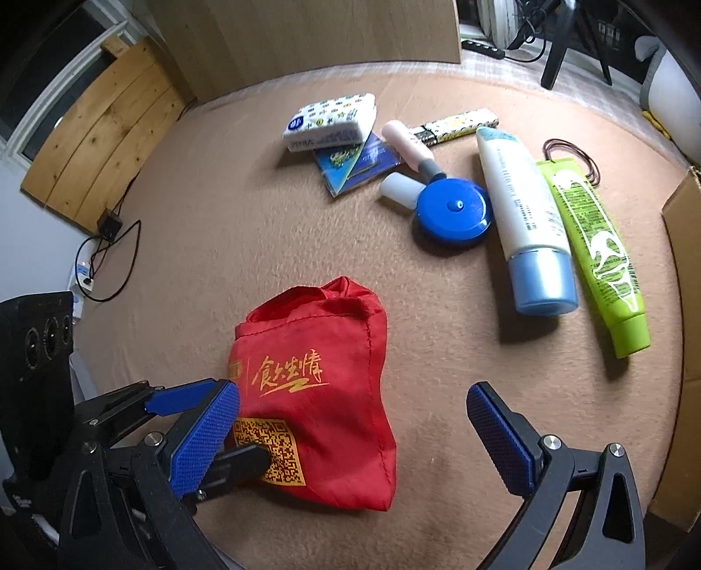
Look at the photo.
In this photo, of the spot at pixel column 196, row 359 and the spot at pixel column 163, row 236, the more distant one is the spot at pixel column 163, row 236.
In this photo, of the spot at pixel column 256, row 337 and the spot at pixel column 344, row 454, the more distant one is the spot at pixel column 256, row 337.
In this photo, of the spot at pixel column 359, row 140 and the spot at pixel column 561, row 325, the more distant one is the spot at pixel column 359, row 140.
The photo places the spot at pixel column 383, row 375 at a depth of 150 mm.
The vector from the spot at pixel column 256, row 337 to the spot at pixel column 344, row 454 has a length of 75 mm.
